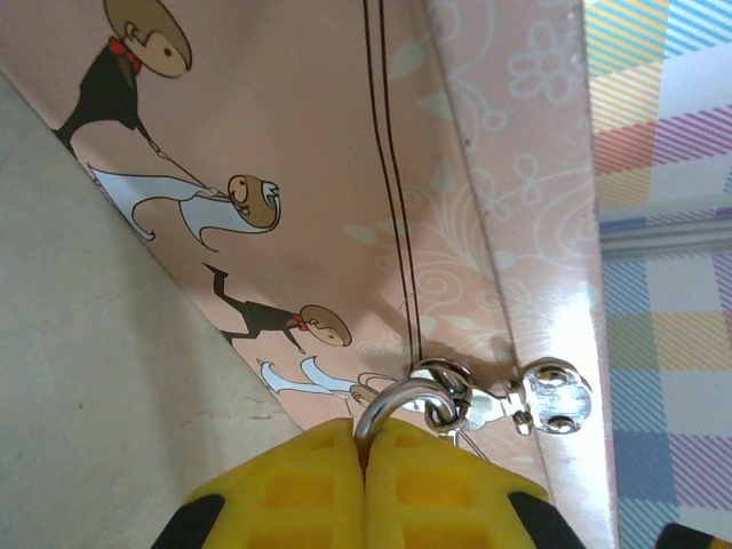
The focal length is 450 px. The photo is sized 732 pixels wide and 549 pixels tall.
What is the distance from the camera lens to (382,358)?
0.10 metres

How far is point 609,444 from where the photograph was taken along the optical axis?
0.09 meters

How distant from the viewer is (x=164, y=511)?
0.09 m

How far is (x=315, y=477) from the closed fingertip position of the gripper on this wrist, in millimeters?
24

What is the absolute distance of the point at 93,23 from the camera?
0.201ft

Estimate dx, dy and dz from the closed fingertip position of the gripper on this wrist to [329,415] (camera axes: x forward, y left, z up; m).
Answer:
(0.033, 0.009, -0.004)

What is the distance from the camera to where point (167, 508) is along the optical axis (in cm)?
9.4

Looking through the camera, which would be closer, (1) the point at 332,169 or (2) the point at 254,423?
(1) the point at 332,169

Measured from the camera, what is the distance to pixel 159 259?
9.6cm

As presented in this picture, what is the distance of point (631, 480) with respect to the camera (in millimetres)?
604

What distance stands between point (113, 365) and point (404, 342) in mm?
57

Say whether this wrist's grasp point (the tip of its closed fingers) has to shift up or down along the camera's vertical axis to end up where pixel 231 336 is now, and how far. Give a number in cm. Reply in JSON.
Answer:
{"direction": "up", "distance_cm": 2.0}

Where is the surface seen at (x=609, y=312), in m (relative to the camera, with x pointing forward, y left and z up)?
(0.707, -0.395, -0.059)

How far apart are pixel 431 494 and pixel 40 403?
0.07m

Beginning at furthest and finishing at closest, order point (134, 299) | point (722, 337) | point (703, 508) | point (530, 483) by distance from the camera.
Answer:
point (722, 337) → point (703, 508) → point (134, 299) → point (530, 483)

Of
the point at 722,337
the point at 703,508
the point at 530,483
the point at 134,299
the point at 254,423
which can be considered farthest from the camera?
the point at 722,337

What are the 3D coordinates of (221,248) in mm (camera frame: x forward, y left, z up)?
(88, 27, 5)

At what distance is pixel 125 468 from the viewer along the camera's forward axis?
0.09 meters

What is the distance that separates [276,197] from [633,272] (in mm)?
783

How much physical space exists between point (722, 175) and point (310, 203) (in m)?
0.71

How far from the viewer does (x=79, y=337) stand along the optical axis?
81mm

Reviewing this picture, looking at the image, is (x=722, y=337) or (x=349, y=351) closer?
(x=349, y=351)

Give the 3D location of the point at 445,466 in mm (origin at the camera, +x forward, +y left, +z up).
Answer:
(71, -14, -30)

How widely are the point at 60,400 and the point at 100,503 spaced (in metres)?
0.02

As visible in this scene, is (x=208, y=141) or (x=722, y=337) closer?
(x=208, y=141)

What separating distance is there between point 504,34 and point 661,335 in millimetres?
761

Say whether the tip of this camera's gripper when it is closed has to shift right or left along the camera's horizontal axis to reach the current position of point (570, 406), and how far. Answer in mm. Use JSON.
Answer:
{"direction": "right", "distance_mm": 38}
